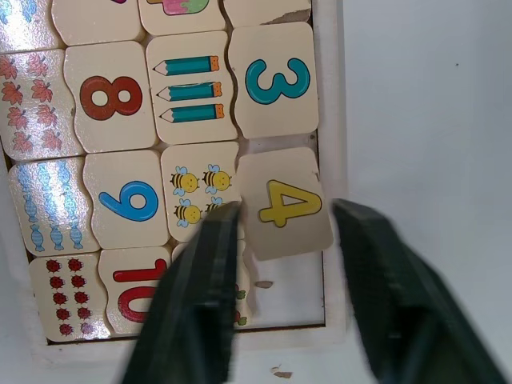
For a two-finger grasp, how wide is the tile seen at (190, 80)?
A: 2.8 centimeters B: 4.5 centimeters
A
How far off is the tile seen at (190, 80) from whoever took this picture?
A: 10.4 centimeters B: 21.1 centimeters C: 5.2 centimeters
A
